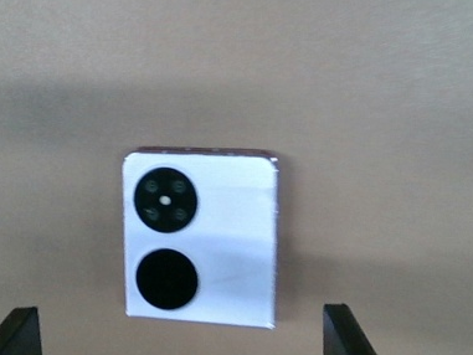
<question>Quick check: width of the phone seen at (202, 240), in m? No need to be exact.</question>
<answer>Approximately 0.07 meters.</answer>
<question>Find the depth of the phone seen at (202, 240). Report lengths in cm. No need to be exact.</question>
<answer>It's roughly 23 centimeters from the lens.</answer>
